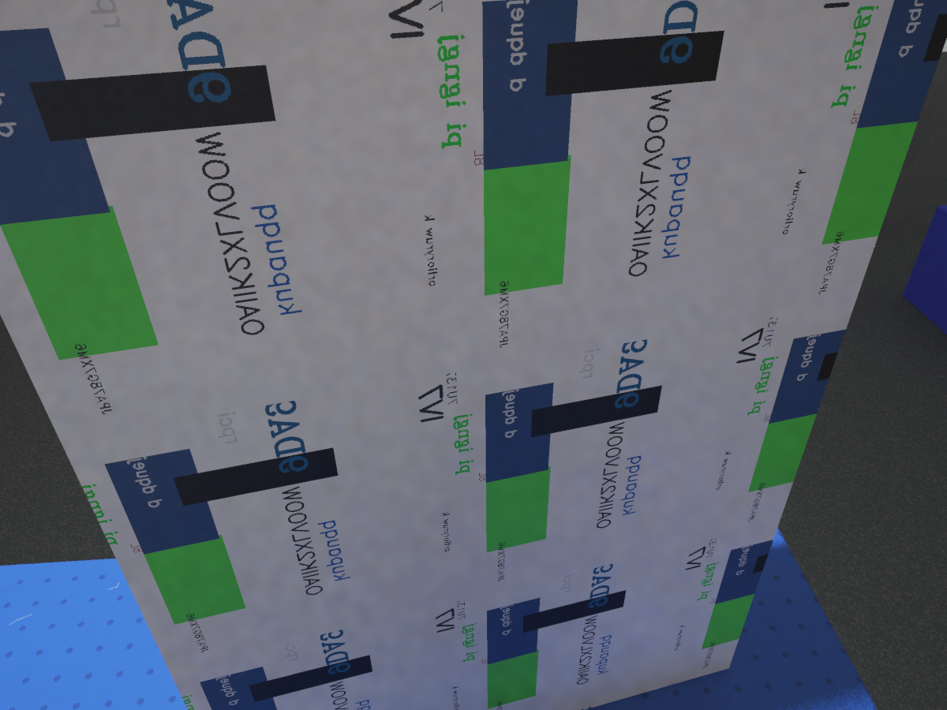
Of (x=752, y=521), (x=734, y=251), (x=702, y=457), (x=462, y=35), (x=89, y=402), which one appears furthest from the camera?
(x=752, y=521)

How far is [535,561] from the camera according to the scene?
0.725 ft

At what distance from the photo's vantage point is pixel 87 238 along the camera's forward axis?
0.427 feet

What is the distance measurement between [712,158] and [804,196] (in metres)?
0.03

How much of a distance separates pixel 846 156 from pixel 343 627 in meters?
0.19

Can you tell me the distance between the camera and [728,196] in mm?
163

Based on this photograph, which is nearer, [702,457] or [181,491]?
[181,491]

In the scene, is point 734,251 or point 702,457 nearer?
point 734,251

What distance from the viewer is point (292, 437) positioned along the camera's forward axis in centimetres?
16.9

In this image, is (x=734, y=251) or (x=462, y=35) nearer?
(x=462, y=35)

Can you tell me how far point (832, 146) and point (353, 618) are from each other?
0.602 feet

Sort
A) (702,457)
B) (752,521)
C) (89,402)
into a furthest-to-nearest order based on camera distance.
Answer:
1. (752,521)
2. (702,457)
3. (89,402)

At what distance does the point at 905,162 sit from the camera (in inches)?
110.15

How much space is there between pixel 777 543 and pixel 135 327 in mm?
323

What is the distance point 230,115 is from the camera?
4.92 inches

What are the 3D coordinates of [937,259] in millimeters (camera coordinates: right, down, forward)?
(1195, -245, 1796)

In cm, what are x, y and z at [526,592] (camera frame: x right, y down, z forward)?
(1.7, 7.8, 22.9)

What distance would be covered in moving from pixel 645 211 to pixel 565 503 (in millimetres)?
93

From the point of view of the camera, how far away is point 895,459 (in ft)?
4.65

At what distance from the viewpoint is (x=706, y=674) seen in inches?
11.64

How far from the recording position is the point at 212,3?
11.5cm

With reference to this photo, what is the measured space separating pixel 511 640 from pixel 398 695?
4.4cm

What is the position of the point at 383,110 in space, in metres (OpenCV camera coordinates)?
(-0.017, -0.046, 0.132)
